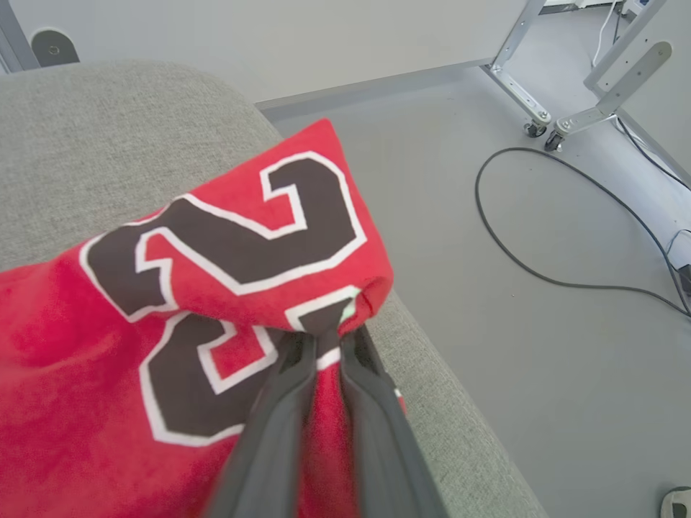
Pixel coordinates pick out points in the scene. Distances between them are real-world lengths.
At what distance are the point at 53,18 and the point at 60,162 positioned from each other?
0.950 feet

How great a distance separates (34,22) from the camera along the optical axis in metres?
0.331

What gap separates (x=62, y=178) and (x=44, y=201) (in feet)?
0.059

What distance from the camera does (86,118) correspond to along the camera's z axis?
8.29 inches

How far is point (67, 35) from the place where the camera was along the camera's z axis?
362 mm

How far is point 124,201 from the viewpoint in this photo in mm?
184

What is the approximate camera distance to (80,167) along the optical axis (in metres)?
0.190

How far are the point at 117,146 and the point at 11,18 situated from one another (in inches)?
11.16

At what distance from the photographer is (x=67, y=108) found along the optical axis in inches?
8.41

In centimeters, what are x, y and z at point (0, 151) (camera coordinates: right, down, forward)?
(-19.6, -6.1, 18.4)

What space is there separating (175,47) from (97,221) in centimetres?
39.2

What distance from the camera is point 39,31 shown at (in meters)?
0.341

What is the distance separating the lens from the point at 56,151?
19.3cm

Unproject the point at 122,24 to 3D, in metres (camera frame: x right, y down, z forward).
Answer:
(-0.262, -0.275, 0.391)
